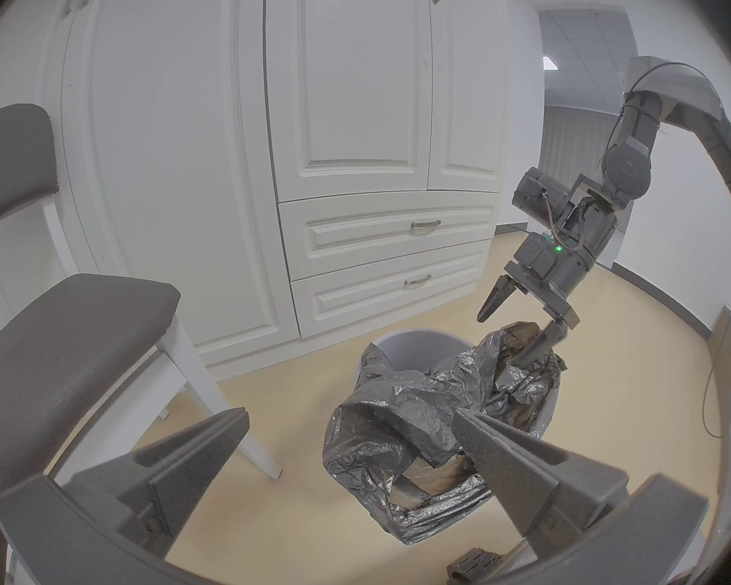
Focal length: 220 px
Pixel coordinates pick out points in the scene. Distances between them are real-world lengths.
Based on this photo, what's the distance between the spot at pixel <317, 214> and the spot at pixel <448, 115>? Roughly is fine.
It's about 45 cm.
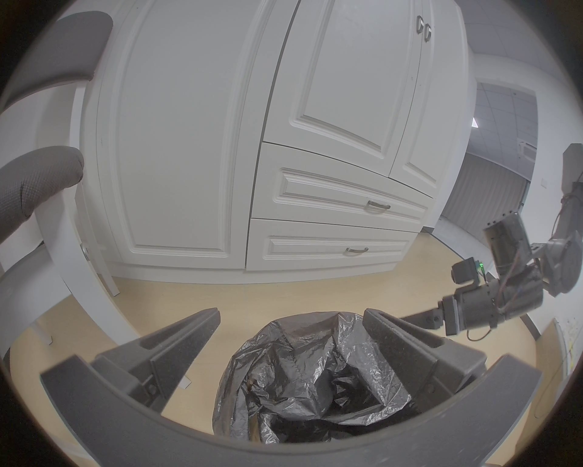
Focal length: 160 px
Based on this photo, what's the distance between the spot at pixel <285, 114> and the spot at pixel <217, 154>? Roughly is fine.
It's about 17 cm.
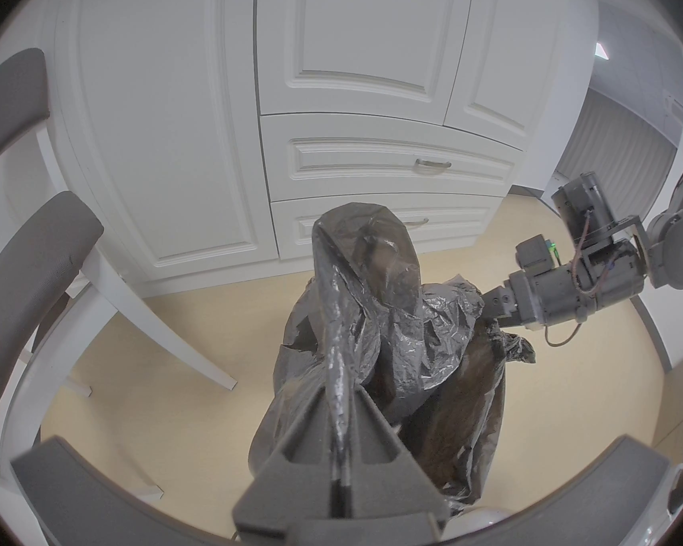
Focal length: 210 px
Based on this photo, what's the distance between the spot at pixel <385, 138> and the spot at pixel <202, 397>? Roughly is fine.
It's about 71 cm.
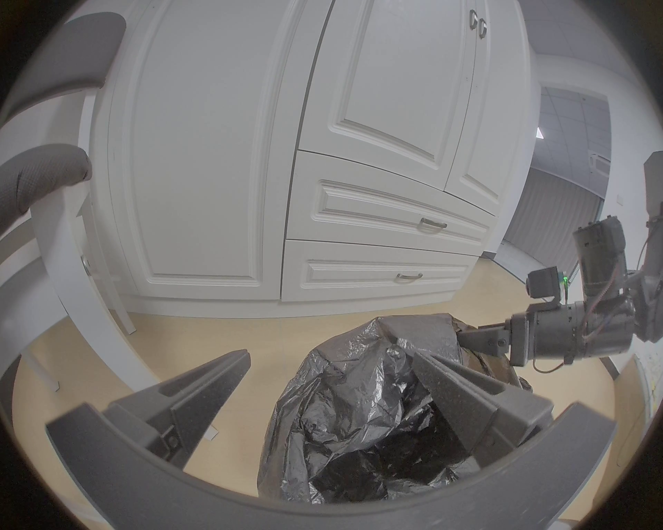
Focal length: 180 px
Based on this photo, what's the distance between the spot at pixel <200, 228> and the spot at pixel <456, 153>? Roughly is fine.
It's about 64 cm.
